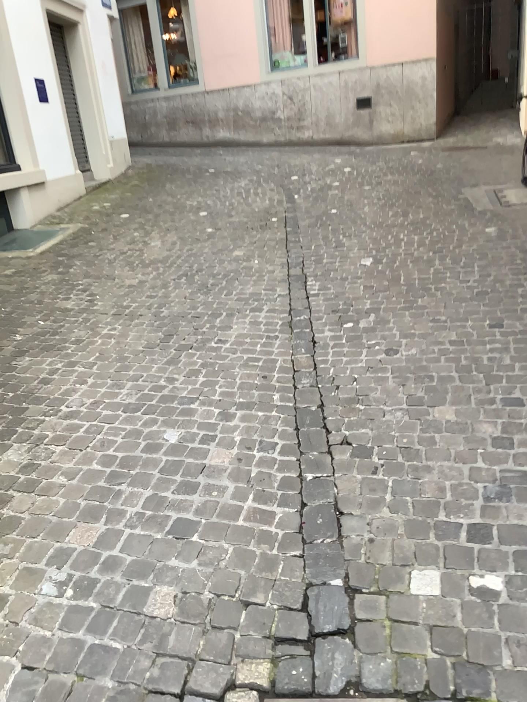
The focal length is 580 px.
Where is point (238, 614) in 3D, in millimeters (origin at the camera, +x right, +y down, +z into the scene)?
(-71, 826, 1773)

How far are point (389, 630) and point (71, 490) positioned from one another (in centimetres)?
133

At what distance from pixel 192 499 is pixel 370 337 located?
1.58m

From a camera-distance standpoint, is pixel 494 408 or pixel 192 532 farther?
pixel 494 408

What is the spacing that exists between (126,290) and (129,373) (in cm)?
143

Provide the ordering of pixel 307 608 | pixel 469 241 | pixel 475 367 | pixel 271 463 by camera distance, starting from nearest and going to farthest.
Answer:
pixel 307 608 → pixel 271 463 → pixel 475 367 → pixel 469 241

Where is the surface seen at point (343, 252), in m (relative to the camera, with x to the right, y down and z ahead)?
(0.68, -0.76, 4.87)

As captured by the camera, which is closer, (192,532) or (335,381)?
(192,532)

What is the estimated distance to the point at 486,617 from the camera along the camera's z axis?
1.65 metres

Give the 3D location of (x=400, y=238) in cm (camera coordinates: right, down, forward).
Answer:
(118, -90, 498)

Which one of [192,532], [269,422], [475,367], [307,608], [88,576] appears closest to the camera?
[307,608]

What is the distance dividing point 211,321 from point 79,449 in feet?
4.84

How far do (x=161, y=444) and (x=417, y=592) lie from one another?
127cm

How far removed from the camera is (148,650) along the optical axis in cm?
168

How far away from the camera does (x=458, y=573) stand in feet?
5.89

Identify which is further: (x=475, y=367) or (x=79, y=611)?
(x=475, y=367)

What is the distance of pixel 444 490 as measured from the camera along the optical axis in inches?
83.7

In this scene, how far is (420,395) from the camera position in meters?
2.75

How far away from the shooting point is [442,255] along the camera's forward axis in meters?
4.48

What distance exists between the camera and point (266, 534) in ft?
6.76

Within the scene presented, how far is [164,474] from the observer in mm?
2396

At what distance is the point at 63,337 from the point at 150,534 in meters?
1.99

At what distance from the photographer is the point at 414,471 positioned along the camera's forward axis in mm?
2258
